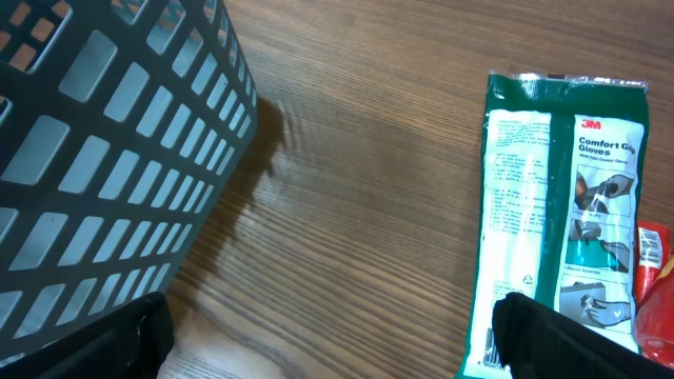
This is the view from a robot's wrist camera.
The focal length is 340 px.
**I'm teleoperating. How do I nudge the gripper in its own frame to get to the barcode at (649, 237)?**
Right: 267 mm, down: 91 mm, forward: 172 mm.

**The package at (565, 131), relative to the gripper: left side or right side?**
Right.

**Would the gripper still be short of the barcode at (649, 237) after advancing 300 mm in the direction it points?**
No.

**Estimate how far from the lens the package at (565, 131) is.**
301 mm.

